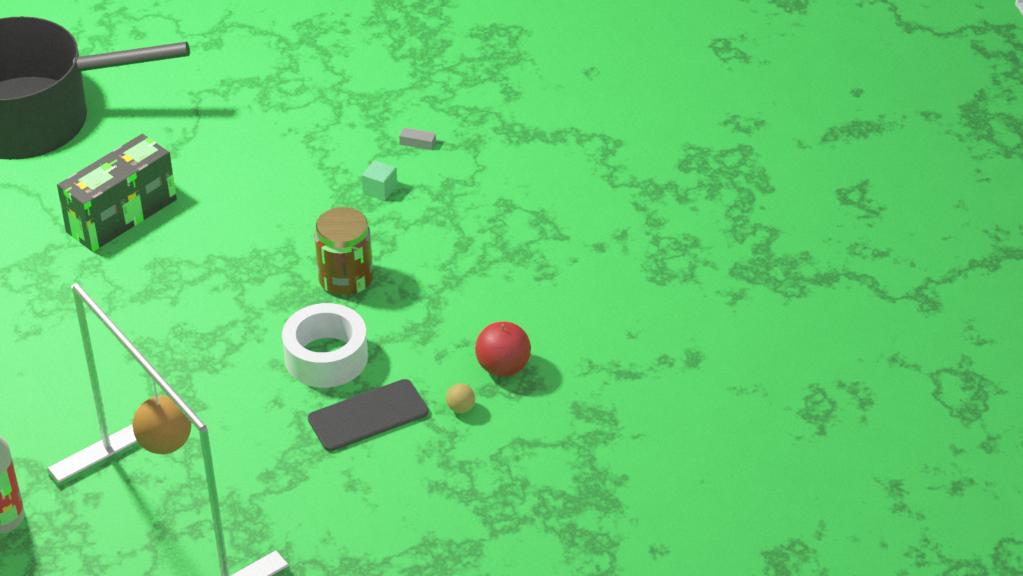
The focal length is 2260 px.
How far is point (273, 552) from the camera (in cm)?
277.5
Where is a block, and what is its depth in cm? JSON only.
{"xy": [379, 180], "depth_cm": 323.9}
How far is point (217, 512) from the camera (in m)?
2.634
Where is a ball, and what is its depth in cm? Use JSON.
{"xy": [460, 398], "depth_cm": 293.1}
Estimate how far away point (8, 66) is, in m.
3.450
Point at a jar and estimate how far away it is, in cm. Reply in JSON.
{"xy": [343, 251], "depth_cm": 305.8}
